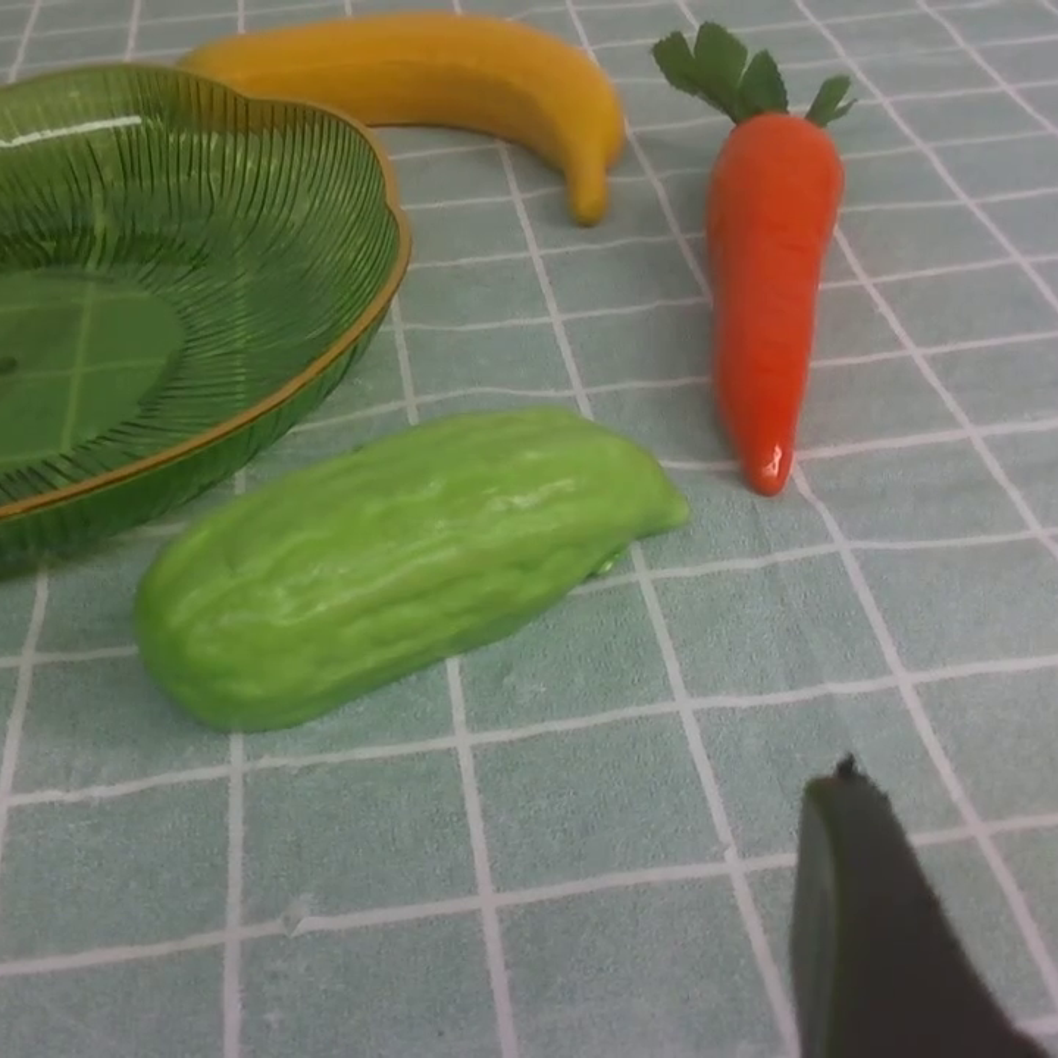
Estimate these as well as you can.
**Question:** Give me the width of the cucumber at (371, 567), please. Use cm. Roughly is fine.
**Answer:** 5 centimeters

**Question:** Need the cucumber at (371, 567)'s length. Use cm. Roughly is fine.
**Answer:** 12 centimeters

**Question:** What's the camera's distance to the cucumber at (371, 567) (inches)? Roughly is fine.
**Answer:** 10 inches

